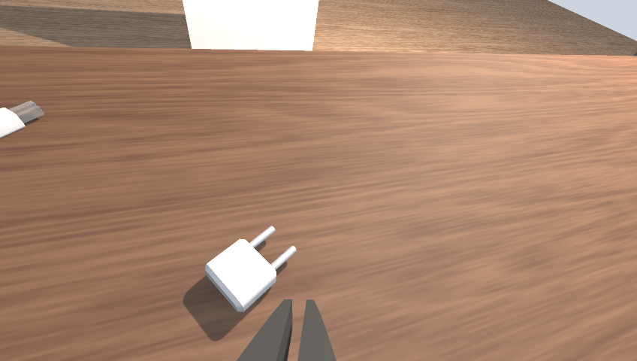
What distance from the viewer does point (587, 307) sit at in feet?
0.59

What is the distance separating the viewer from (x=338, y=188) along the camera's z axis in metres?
0.21

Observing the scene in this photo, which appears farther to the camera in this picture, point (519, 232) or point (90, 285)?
point (519, 232)

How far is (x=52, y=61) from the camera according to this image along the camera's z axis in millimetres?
268

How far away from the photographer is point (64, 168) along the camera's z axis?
0.625 ft

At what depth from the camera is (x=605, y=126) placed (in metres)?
0.35

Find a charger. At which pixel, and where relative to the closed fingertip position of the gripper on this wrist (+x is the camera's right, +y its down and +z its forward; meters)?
(245, 271), offset (-0.032, -0.003, 0.041)

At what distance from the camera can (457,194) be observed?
0.756 ft

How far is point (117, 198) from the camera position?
181 millimetres

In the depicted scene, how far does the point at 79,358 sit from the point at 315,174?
0.547 ft

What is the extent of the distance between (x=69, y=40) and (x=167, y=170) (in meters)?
1.79

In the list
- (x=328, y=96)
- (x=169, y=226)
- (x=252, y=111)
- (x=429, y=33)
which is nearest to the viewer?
(x=169, y=226)

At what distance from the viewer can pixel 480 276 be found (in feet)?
0.60

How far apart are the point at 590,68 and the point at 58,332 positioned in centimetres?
74.4

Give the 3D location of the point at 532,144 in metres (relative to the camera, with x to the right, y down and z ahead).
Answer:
(0.230, -0.039, 0.298)

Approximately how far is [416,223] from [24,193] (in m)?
0.26

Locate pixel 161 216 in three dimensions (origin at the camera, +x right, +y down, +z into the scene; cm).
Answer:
(-10.1, 2.3, 17.8)

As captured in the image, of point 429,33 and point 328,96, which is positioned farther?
point 429,33
